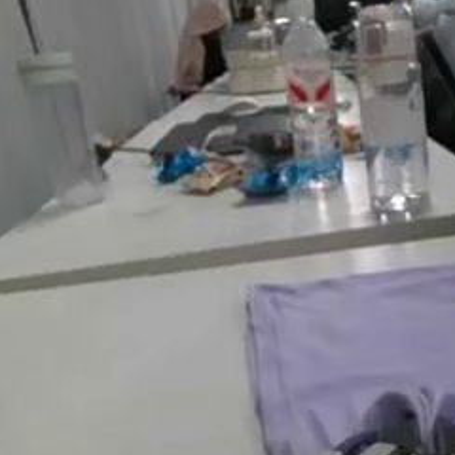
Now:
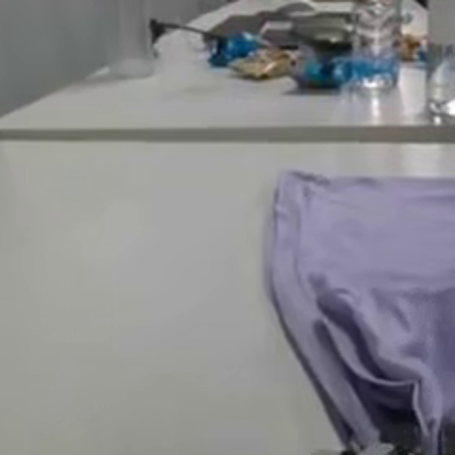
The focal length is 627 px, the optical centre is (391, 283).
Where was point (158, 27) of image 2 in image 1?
[103, 151]
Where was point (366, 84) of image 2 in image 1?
[312, 185]
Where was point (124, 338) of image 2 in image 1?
out of view
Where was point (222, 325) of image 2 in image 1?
out of view
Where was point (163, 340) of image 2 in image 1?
out of view
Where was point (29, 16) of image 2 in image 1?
out of view
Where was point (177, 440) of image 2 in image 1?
out of view
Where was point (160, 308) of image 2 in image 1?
out of view
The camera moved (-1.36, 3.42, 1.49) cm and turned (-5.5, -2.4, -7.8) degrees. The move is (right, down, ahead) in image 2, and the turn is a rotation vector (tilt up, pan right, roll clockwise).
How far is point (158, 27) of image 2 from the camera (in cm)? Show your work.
In image 1: (103, 151)
Lens distortion: small
Without the rotation = (103, 151) rotated by (5.5, 2.4, 7.8) degrees = (151, 53)
Disparity in y = 53 - 27 = 26 px
Pixels from centre = 53 - 283 = -230 px
Depth = (focal length * move down - pixels from centre * move ahead) / disparity = (627 * 3.42 - (-230) * 1.49) / 26 = (2144.34 - (-342.7)) / 26 = 2487.04 / 26 = 95.7 cm
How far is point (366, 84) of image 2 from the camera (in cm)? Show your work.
In image 1: (312, 185)
Lens distortion: small
Without the rotation = (312, 185) rotated by (5.5, 2.4, 7.8) degrees = (356, 115)
Disparity in y = 115 - 84 = 31 px
Pixels from centre = 115 - 283 = -168 px
Depth = (focal length * move down - pixels from centre * move ahead) / disparity = (627 * 3.42 - (-168) * 1.49) / 31 = (2144.34 - (-250.32)) / 31 = 2394.66 / 31 = 77.2 cm
